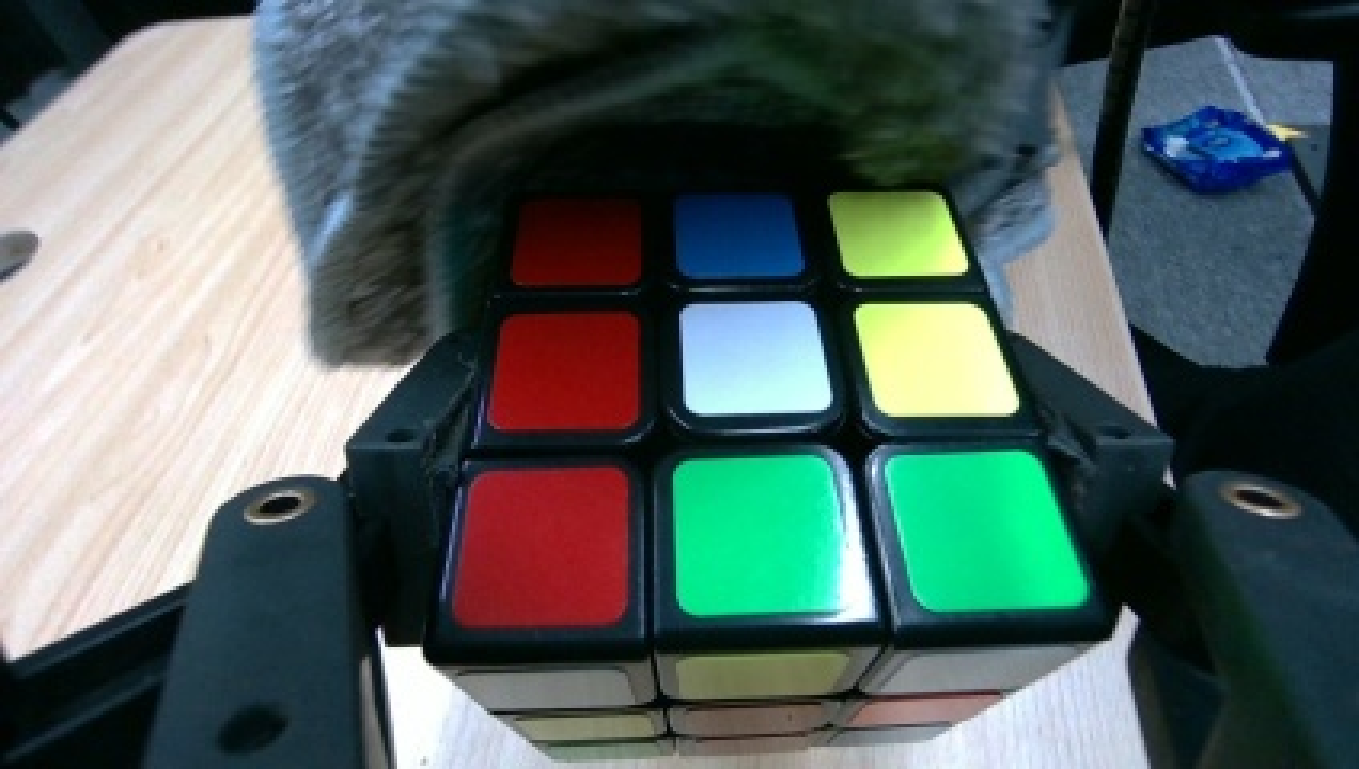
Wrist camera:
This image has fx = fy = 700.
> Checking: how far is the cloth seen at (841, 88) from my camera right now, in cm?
9.9 centimeters
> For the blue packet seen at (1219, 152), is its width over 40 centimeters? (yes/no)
no
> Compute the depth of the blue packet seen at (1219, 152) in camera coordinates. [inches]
45.8 inches
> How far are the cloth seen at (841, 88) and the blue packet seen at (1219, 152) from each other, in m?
1.428 meters
